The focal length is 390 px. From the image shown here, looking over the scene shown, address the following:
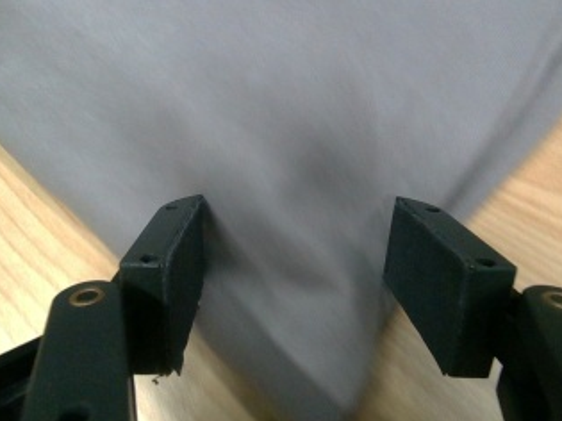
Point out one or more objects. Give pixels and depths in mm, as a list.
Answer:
- cloth [291,218]: 101 mm

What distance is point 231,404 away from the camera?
0.325 feet

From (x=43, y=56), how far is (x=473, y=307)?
155 mm

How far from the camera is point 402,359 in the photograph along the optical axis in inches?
4.09

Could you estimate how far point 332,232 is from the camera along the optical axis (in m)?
0.10

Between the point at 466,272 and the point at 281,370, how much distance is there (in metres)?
0.04

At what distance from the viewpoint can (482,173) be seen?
0.410 feet

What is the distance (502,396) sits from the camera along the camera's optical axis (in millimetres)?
70

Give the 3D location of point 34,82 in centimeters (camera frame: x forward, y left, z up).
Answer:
(13.2, 8.7, 4.5)

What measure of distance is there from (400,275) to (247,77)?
0.295ft

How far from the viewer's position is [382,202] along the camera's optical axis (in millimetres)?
106

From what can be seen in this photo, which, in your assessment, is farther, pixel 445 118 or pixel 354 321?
pixel 445 118

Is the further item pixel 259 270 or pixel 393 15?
pixel 393 15

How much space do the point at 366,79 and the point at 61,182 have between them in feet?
0.35

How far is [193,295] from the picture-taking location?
0.09 metres

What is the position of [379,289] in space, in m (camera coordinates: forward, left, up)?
(0.095, -0.024, -0.019)

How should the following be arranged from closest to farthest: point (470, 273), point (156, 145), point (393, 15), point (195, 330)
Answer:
point (470, 273), point (195, 330), point (156, 145), point (393, 15)

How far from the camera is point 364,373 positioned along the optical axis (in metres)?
0.09
